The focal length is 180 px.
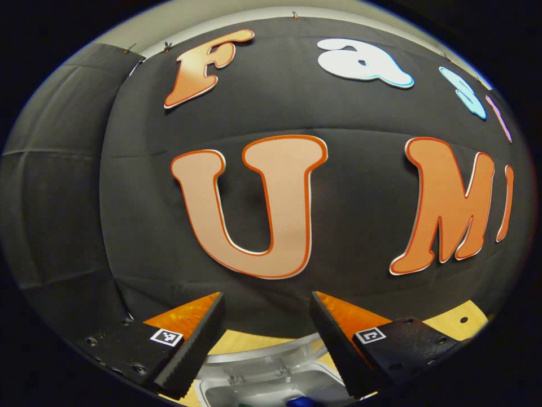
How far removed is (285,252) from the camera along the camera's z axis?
0.349 m

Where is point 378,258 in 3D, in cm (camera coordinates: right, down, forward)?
(22.7, 12.9, 31.5)

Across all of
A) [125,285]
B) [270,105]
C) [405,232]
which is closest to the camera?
[405,232]

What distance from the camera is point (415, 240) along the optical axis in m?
0.284

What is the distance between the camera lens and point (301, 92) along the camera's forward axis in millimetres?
318

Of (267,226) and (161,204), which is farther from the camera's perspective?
(161,204)

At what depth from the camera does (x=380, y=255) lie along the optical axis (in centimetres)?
31.3

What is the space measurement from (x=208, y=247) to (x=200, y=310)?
12.91 inches

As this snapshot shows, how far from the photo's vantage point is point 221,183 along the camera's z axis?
0.378 m

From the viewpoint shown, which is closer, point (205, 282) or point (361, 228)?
point (361, 228)

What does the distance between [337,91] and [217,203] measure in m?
0.385

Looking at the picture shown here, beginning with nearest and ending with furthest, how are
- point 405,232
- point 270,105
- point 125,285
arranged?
1. point 405,232
2. point 270,105
3. point 125,285

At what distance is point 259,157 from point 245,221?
155 millimetres

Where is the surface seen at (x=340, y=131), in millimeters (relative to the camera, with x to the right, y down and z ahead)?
(134, -155, 303)

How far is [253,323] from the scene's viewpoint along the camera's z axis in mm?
438

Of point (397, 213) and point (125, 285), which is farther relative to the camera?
point (125, 285)

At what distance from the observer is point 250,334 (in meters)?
0.469

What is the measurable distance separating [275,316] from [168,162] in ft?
1.826

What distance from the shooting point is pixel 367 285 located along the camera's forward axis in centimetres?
33.0

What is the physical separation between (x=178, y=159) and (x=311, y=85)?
14.52 inches

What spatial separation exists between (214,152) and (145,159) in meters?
0.247

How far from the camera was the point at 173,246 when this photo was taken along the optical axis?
427mm

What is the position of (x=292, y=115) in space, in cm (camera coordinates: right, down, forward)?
(4.5, -20.6, 33.0)
